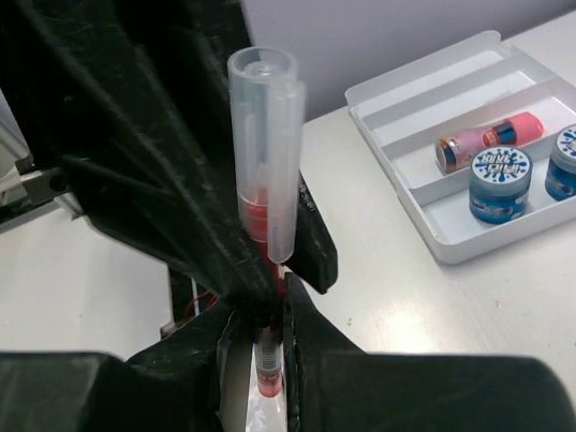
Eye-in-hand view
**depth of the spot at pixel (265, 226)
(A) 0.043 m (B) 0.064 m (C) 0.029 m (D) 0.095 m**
D

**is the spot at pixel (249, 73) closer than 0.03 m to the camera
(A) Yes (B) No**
B

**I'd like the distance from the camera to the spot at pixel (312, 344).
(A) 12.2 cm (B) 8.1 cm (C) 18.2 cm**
B

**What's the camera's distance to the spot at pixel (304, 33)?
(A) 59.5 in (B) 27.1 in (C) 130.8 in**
B

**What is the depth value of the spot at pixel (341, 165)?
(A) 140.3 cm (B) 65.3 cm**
B

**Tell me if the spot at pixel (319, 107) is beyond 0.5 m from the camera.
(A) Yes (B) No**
A

